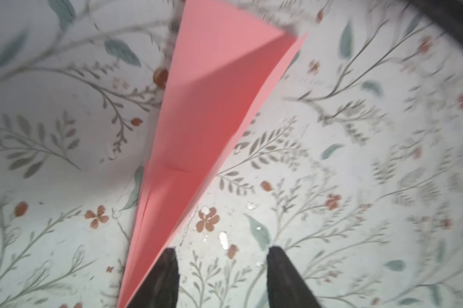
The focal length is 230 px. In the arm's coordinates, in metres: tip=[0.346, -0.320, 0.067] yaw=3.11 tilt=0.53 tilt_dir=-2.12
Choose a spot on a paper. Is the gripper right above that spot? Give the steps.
Paper: at (234, 54)
Where the gripper would land: (196, 207)
Gap right in the picture: about 0.026 m
Gap up in the picture: about 0.096 m
Picture right, in the arm's axes = (cos(yaw), sin(yaw)) = (cos(3.11), sin(3.11)) = (-1.000, 0.032)
Picture up, in the arm's axes = (-sin(yaw), cos(yaw)) = (-0.032, -1.000)
Move = gap right * picture right + gap up * picture up = 0.026 * (-1.000, 0.032) + 0.096 * (-0.032, -1.000) = (-0.029, -0.095) m
New position = tip + move = (0.346, -0.320) + (-0.029, -0.095) = (0.317, -0.415) m
Length of the move = sqrt((-0.029)^2 + (-0.095)^2) = 0.099 m
Lined up (within 0.02 m)? 0.099 >= 0.02, so no
